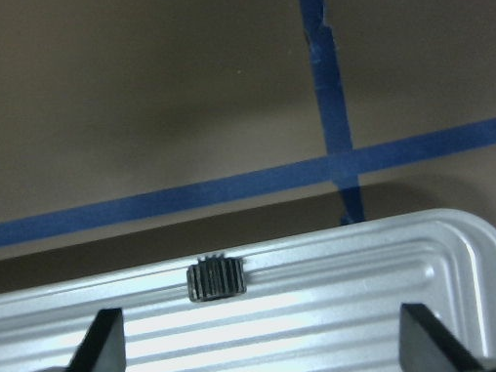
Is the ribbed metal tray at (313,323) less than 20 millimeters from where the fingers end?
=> No
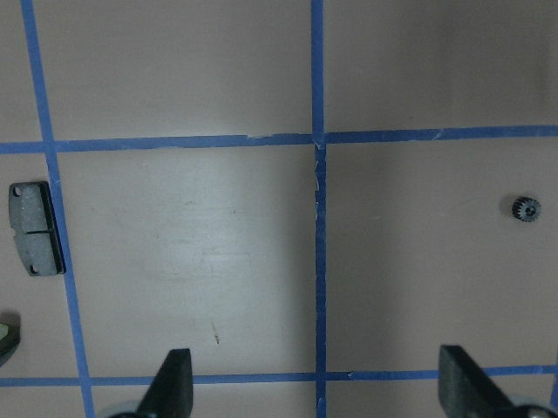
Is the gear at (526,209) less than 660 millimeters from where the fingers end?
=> Yes
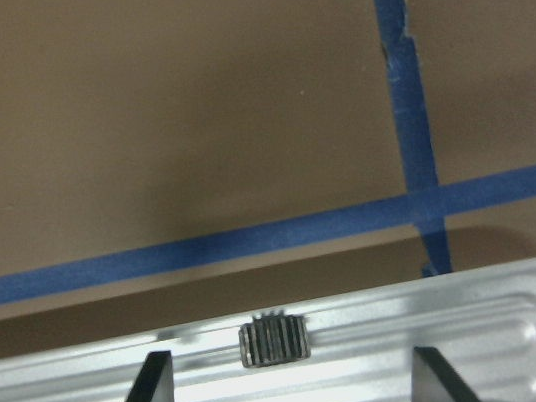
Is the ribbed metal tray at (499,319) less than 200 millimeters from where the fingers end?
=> Yes
